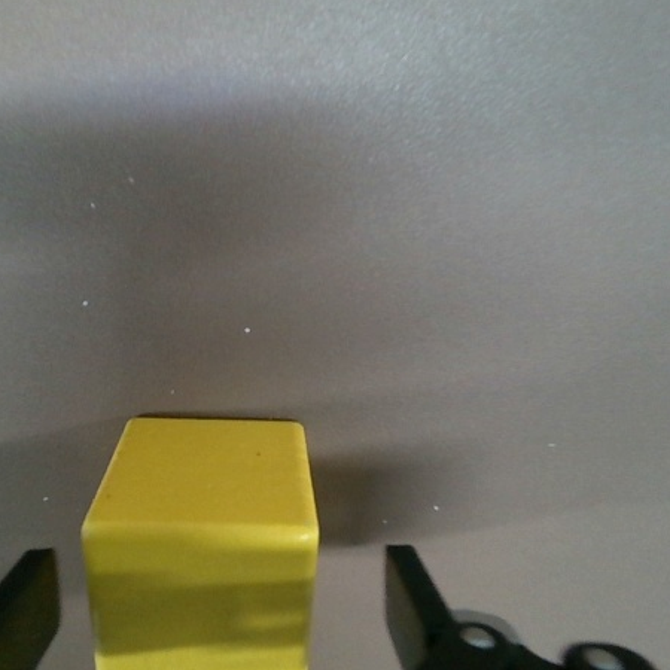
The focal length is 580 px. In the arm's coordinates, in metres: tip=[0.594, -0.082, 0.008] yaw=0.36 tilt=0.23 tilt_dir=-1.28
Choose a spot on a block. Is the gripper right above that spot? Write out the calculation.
Block: at (204, 572)
Where the gripper would land: (221, 560)
Gap right in the picture ≈ -0.002 m
Gap up in the picture ≈ 0.020 m, after correcting for the viewing angle (in raw pixels, the point is below the landing spot)
Picture right, in the arm's axes = (cos(yaw), sin(yaw)) = (cos(0.36), sin(0.36)) = (0.936, 0.352)
Picture up, in the arm's axes = (-sin(yaw), cos(yaw)) = (-0.352, 0.936)
Move = gap right · picture right + gap up · picture up = -0.002 · (0.936, 0.352) + 0.020 · (-0.352, 0.936) = (-0.009, 0.018) m
New position = tip + move = (0.594, -0.082) + (-0.009, 0.018) = (0.585, -0.064) m
Distance to move = √((-0.009)² + 0.018²) = 0.02012 m
Lined up (within 0.02 m)? 0.02012 ≥ 0.02, so no
